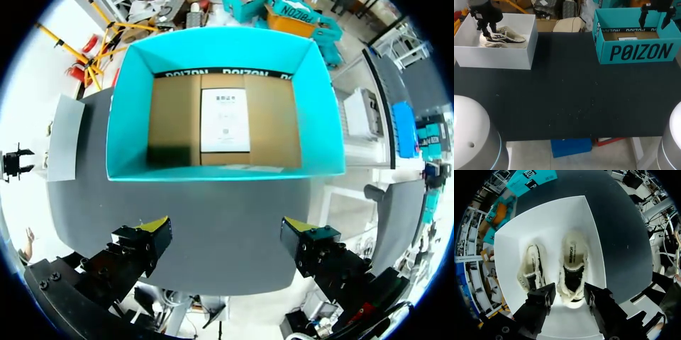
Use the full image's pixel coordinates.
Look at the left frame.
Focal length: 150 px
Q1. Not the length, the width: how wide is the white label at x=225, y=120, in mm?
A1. Something like 112 millimeters.

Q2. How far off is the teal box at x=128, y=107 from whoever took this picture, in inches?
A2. Maybe 9.3 inches.

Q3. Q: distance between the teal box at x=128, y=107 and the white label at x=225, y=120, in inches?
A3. Straight line: 8.8 inches.

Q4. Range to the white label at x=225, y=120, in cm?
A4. Its depth is about 34.4 centimeters.

